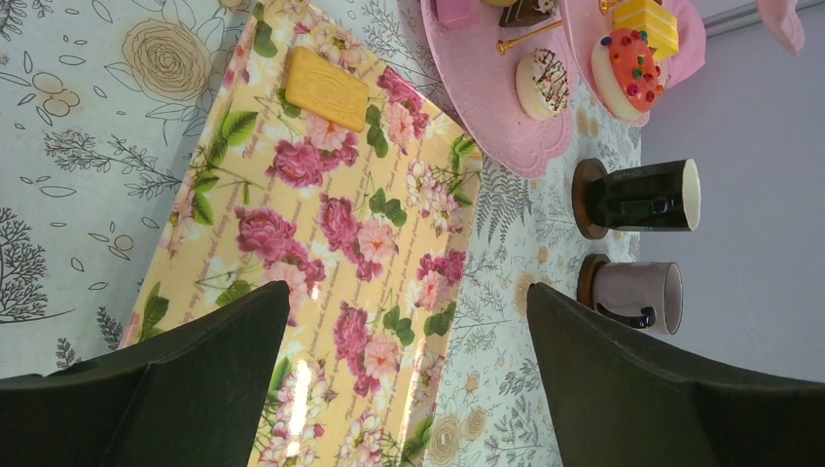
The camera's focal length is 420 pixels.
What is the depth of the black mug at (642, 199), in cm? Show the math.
True span ≈ 7.4 cm
Edge pixels: (642, 166), (643, 230)
Apparent span = √((643 - 642)² + (230 - 166)²) = 64 px
Distance from the camera = focal length · true span / apparent span = 420 · 7.4 / 64 = 48.6 cm
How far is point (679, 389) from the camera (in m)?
0.06
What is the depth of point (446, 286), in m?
0.34
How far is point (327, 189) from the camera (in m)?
0.26
